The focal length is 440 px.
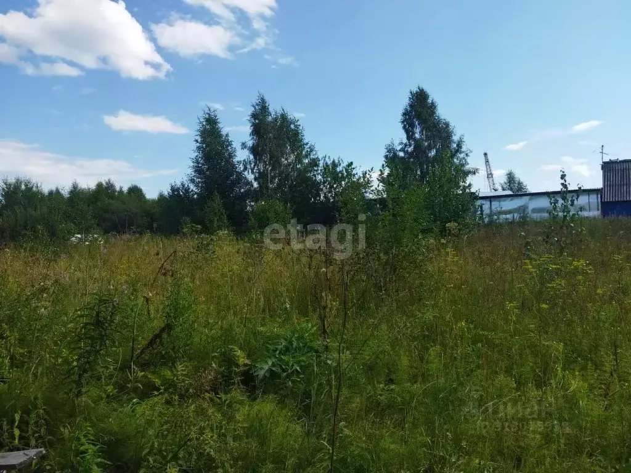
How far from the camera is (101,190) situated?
169 feet

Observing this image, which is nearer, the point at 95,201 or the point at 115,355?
the point at 115,355

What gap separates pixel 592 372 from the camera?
3.04 meters

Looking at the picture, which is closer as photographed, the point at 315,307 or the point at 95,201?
the point at 315,307

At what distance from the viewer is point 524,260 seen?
17.7 ft

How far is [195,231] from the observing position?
9.30 m

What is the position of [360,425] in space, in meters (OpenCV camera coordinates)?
(0.26, 1.10, 2.53)

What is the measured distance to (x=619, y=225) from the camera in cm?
1066

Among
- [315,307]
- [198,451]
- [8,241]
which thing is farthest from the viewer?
[8,241]

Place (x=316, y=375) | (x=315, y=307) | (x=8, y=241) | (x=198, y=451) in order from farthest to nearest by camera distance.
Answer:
1. (x=8, y=241)
2. (x=315, y=307)
3. (x=316, y=375)
4. (x=198, y=451)

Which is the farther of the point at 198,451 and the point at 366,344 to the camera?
the point at 366,344

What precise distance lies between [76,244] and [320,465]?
714cm

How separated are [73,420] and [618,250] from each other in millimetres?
7896

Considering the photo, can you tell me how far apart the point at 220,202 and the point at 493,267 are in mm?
15587

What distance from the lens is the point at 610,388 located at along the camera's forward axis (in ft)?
9.25

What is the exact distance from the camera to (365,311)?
170 inches

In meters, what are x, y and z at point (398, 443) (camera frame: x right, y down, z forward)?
(0.45, 1.12, 2.36)

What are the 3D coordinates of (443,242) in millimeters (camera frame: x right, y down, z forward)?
(2020, 102, 6848)

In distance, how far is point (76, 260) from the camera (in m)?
6.34

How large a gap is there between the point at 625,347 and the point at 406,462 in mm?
2258

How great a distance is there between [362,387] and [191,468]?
1233 mm

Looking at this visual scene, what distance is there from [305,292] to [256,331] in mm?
1364

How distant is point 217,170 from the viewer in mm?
30312
